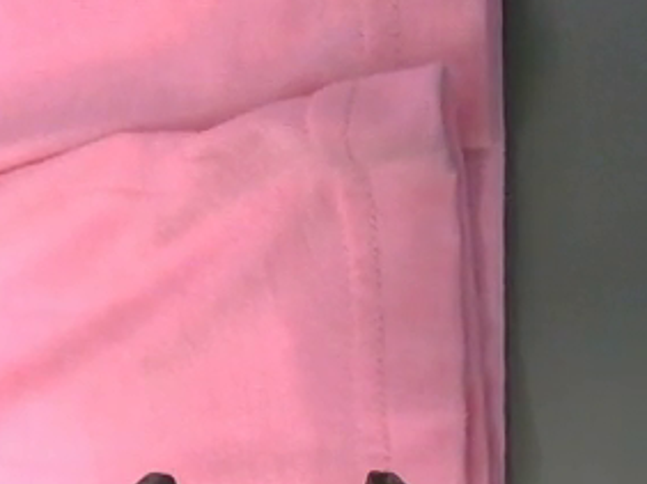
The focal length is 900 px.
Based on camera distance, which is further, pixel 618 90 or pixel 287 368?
pixel 287 368

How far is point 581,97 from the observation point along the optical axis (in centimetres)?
16.9

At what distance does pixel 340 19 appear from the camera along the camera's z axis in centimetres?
17.5

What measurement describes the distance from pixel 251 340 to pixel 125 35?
68mm

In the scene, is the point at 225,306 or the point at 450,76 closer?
the point at 450,76

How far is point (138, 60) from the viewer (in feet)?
0.619

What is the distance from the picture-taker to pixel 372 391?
0.610 feet

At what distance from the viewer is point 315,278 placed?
186 mm

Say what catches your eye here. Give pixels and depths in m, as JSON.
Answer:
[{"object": "shirt", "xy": [17, 221], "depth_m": 0.203}]

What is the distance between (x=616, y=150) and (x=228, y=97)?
75 millimetres

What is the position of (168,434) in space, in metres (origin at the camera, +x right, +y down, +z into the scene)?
(-0.036, 0.045, 0.206)

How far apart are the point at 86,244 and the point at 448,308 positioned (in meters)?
0.082

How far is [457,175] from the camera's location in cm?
17.2

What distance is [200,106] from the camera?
186 mm

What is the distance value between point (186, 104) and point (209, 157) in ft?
0.043

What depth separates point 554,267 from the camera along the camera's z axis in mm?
177

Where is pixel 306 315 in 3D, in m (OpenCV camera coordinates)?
(-0.004, 0.016, 0.189)
